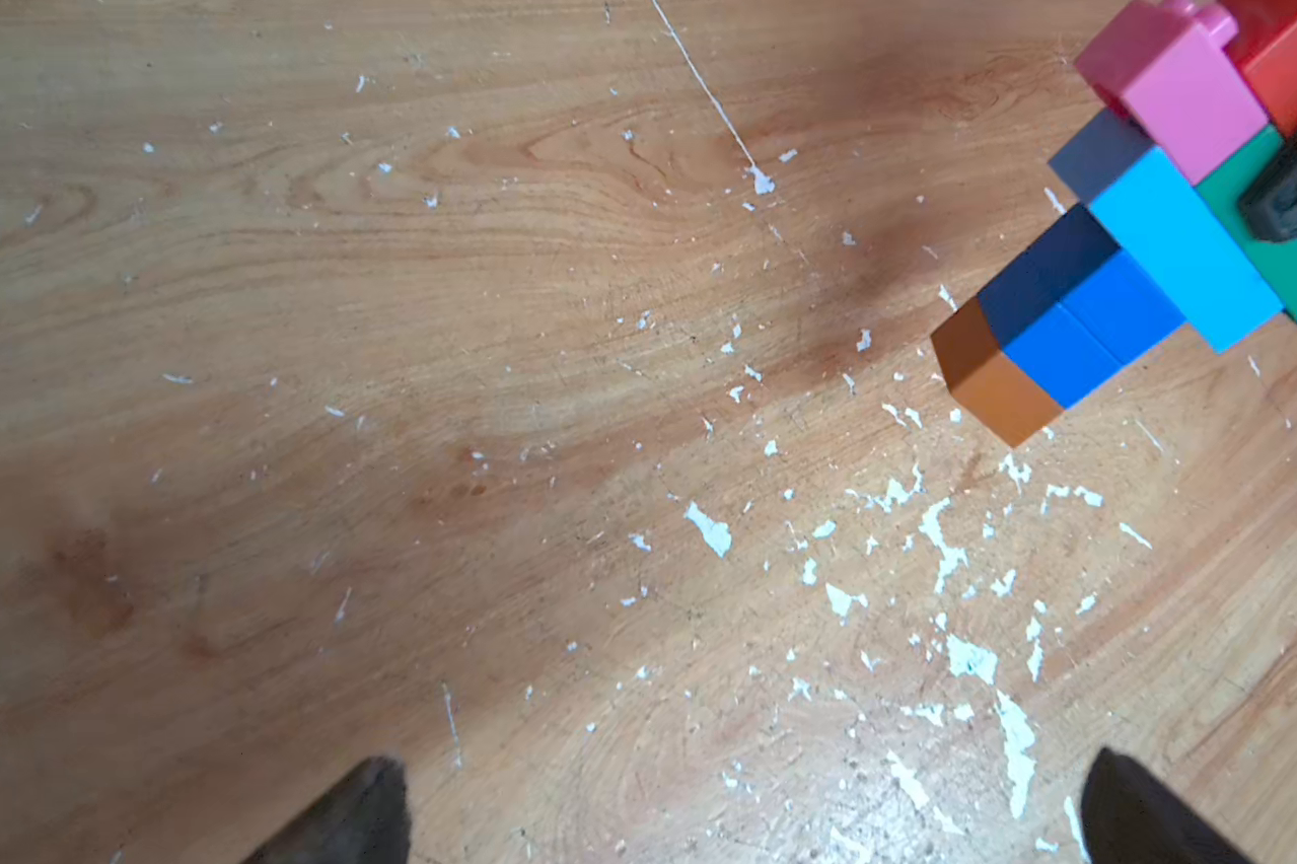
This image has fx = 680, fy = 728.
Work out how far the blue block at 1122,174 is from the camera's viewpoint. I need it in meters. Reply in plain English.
Relative to the camera, the blue block at 1122,174 sits at a depth of 0.165 meters.
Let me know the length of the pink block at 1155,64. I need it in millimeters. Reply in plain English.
In real life, the pink block at 1155,64 is about 41 millimeters long.
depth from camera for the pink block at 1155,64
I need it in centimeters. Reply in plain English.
In camera coordinates, the pink block at 1155,64 has a depth of 15.0 centimeters.
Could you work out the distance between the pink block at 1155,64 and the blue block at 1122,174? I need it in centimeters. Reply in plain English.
Straight-line distance, the pink block at 1155,64 to the blue block at 1122,174: 2.4 centimeters.
